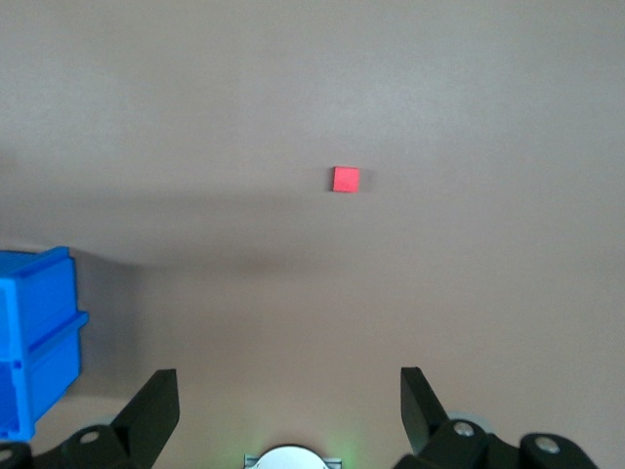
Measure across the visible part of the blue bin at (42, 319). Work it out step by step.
Actual size ≈ 24.8 cm
Opposite edges: (43, 252), (43, 413)
Apparent size = 413 - 252 = 161 px
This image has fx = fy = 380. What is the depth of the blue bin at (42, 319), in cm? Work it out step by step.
Depth = focal length × actual size / apparent size = 380 × 24.8 / 161 = 58.5 cm
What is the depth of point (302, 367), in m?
0.68
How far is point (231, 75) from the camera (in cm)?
56.1
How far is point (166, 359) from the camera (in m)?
0.68
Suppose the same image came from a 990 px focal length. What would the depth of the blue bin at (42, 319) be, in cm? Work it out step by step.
Depth = focal length × actual size / apparent size = 990 × 24.8 / 161 = 152.5 cm
